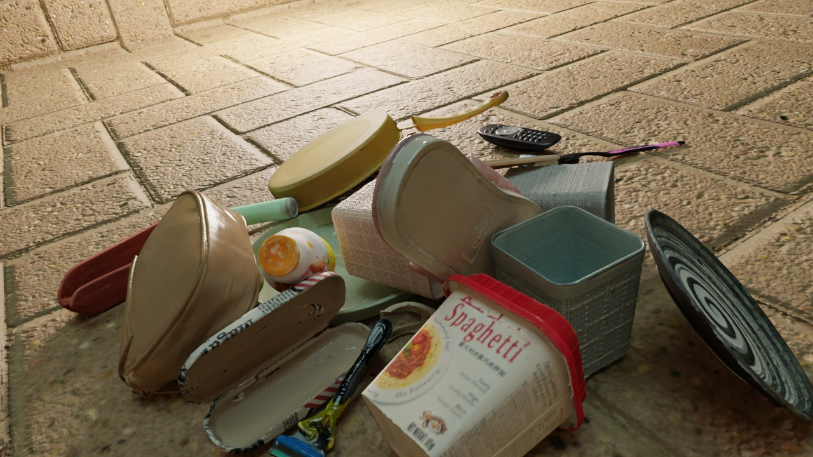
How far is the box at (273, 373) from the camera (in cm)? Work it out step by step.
Edges: (206, 434), (368, 326)
Physical size ≈ 15.9 cm
Size in pixels = √((368 − 206)² + (434 − 326)²) = 195 px
Focal length ≈ 580 px
Distance from the camera = focal length × physical size ÷ size in pixels = 580 × 15.9 ÷ 195 = 47.3 cm
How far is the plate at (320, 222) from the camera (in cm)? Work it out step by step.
Edges: (271, 228), (359, 321)
Physical size ≈ 14.3 cm
Size in pixels = √((359 − 271)² + (321 − 228)²) = 128 px
Distance from the camera = focal length × physical size ÷ size in pixels = 580 × 14.3 ÷ 128 = 64.8 cm
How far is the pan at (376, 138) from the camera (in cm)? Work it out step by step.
Edges: (298, 210), (503, 92)
Physical size ≈ 32.6 cm
Size in pixels = √((503 − 298)² + (210 − 92)²) = 237 px
Distance from the camera = focal length × physical size ÷ size in pixels = 580 × 32.6 ÷ 237 = 79.8 cm
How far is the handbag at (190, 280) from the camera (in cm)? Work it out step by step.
Edges: (242, 215), (121, 380)
Physical size ≈ 19.6 cm
Size in pixels = √((242 − 121)² + (380 − 215)²) = 205 px
Distance from the camera = focal length × physical size ÷ size in pixels = 580 × 19.6 ÷ 205 = 55.5 cm
